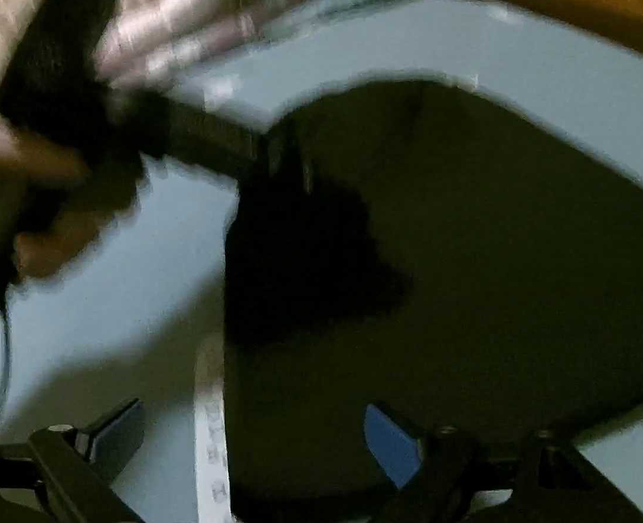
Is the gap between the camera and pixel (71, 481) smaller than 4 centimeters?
no
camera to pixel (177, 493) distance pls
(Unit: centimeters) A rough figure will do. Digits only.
18
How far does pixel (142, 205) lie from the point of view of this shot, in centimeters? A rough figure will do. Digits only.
44
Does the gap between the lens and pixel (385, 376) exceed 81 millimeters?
yes
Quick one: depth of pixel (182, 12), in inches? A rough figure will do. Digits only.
34
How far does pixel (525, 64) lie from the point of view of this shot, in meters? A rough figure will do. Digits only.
0.42
